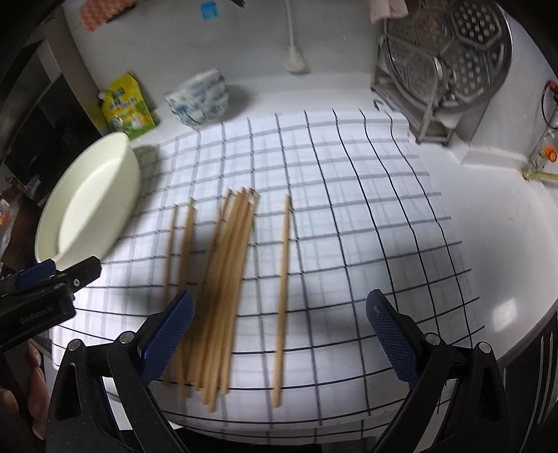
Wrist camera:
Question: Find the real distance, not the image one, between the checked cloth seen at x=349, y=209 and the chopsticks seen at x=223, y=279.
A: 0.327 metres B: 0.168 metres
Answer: B

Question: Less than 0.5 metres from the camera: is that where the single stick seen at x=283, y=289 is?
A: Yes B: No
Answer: A

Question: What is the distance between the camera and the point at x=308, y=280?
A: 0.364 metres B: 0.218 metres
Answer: B

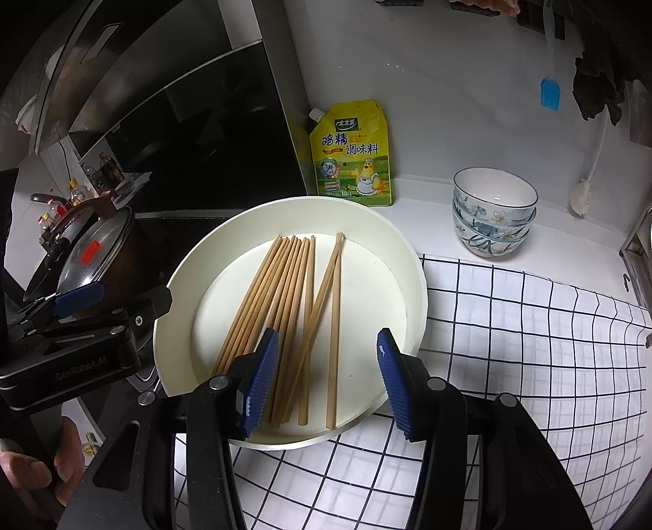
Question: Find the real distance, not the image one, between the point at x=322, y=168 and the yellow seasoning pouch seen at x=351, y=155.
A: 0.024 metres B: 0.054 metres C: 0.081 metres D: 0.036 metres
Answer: B

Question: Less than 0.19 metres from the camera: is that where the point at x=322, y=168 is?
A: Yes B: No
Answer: B

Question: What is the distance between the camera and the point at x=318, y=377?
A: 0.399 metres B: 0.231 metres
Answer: B

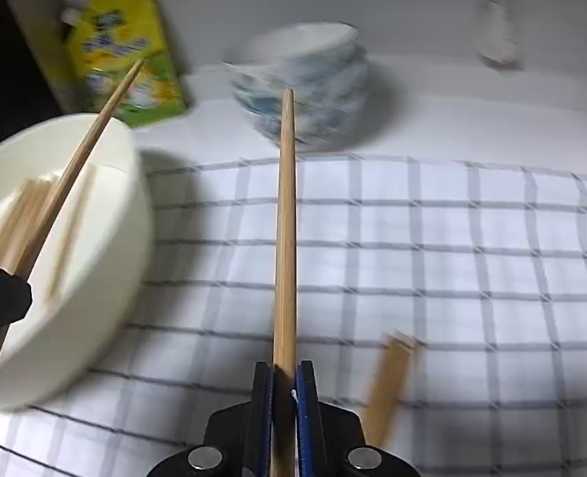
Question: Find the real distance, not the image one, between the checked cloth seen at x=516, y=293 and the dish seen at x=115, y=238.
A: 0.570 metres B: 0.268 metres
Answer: B

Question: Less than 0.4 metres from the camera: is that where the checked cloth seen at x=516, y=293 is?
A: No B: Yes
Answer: B

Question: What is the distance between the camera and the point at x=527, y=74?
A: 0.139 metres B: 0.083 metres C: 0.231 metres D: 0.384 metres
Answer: D

